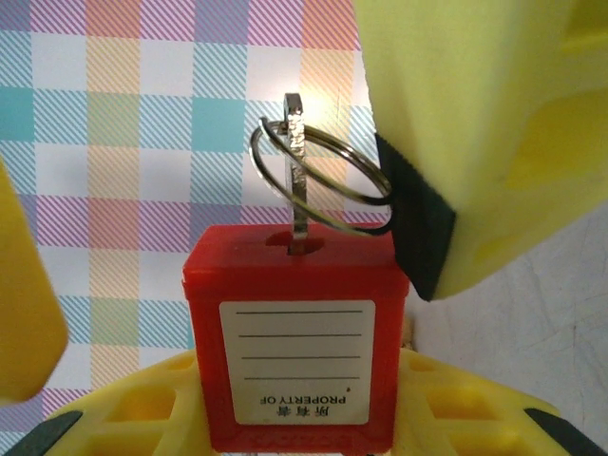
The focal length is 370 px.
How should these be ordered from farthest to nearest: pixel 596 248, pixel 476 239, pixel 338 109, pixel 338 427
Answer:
1. pixel 338 109
2. pixel 596 248
3. pixel 338 427
4. pixel 476 239

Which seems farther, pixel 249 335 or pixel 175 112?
pixel 175 112

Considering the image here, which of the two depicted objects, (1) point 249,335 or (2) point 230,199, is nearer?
(1) point 249,335

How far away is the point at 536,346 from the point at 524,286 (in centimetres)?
4.0

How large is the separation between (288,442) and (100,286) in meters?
0.683

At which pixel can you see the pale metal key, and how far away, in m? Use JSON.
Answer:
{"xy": [297, 181], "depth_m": 0.066}

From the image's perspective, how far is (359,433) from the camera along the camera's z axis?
6.9 cm

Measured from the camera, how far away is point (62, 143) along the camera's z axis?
62.6 centimetres

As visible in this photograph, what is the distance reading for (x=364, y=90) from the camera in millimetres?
615

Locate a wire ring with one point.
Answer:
[328,171]

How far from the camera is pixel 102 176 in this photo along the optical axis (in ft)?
2.076

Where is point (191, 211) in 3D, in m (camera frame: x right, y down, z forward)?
(-0.184, -0.031, 0.640)

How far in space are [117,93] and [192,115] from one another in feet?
0.427

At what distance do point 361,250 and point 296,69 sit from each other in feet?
1.998

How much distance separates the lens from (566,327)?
0.216 meters

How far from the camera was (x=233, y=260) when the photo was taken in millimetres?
62

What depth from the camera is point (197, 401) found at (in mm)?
67

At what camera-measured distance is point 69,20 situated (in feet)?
1.984

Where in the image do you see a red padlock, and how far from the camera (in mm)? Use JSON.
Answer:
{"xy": [297, 332], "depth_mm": 62}

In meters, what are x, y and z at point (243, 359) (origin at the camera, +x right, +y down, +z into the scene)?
(-0.010, 0.023, 0.065)
